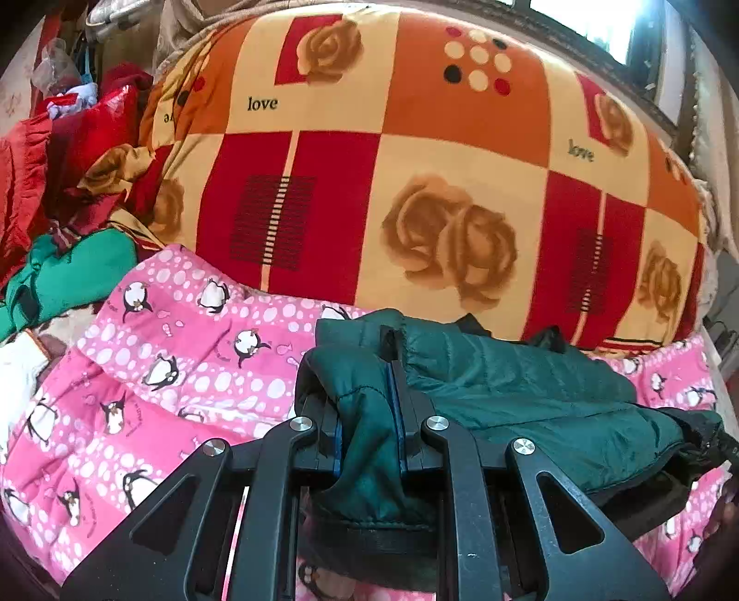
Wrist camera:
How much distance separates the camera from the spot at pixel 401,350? The range from the camera to the spot at pixel 401,350 is 24.6 cm.
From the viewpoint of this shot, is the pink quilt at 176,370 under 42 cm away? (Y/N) Y
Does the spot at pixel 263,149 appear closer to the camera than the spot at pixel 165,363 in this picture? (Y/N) N
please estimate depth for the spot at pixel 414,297 The spot at pixel 414,297 sits 39.6 cm from the camera.
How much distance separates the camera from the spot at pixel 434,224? Seen from the camera, the spot at pixel 434,224 lies at a depth of 37.6 cm.
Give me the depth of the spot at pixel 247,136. From where the picture was taken, the spot at pixel 247,136 is about 37.8 cm away.
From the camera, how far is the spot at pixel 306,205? Along the camera's viewing axis, the spot at pixel 306,205 is 39.1 cm out.
